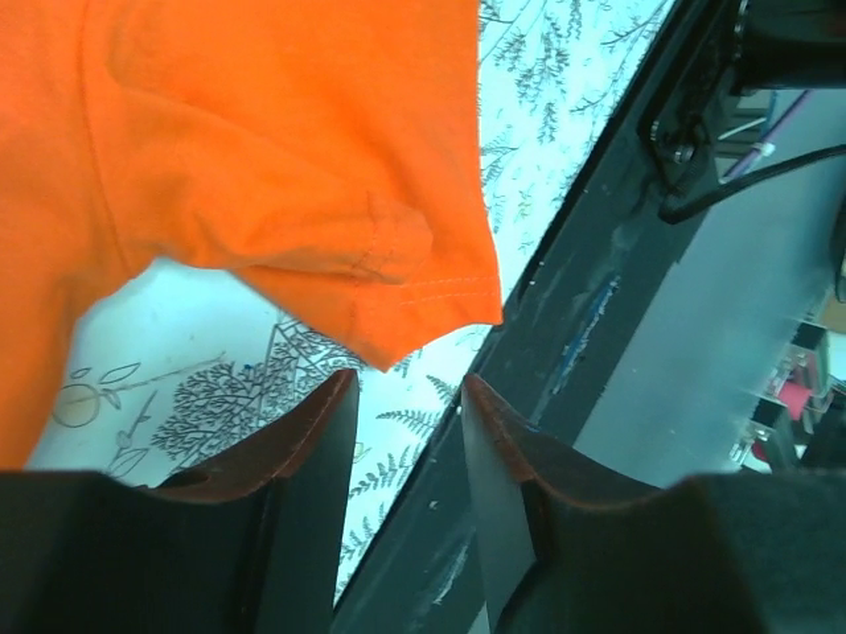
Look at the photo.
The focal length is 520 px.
The lateral move that lines the hand up with the orange fabric near (286, 144) is 3.5 cm left.
Only counting the approach direction, the orange fabric near (286, 144) is forward of the fingertip plane by 5.2 cm.
